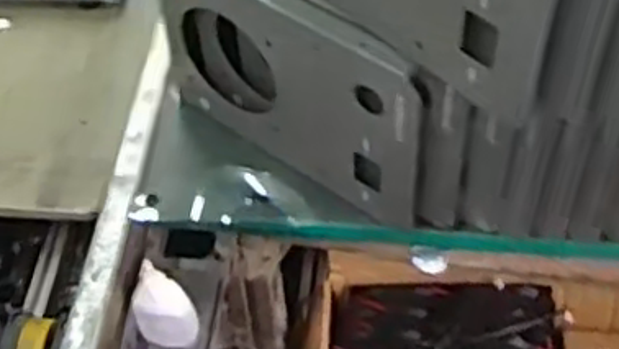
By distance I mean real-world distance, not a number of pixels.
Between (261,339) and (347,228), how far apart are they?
23.2 cm

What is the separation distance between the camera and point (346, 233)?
2.137 ft

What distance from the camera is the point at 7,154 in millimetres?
718

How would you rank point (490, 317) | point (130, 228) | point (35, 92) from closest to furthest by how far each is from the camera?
point (130, 228) → point (35, 92) → point (490, 317)

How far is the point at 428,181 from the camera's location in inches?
24.66

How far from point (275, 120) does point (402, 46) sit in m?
0.147

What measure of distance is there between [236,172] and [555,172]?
0.221 m

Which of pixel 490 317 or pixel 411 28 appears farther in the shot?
pixel 490 317

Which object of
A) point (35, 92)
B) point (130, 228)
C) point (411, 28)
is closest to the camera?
point (411, 28)

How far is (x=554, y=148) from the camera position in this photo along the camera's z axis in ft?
1.899

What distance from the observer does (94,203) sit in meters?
0.698

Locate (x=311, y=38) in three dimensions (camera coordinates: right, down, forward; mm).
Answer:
(1, -80, 579)

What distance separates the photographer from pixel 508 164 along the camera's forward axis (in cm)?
59.6

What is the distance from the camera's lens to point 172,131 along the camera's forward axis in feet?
2.362

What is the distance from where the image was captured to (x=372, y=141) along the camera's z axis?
61.0 centimetres

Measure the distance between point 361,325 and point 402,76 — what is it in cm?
37.6

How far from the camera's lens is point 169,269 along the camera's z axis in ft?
2.419

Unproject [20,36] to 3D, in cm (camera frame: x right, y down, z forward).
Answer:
(-23.4, -11.1, 78.4)

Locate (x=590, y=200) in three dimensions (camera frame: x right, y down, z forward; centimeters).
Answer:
(17.1, 1.6, 61.7)

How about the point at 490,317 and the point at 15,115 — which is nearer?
the point at 15,115

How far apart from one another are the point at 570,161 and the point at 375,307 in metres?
0.349

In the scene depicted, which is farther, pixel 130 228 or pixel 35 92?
pixel 35 92

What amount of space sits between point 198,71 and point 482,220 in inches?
8.88
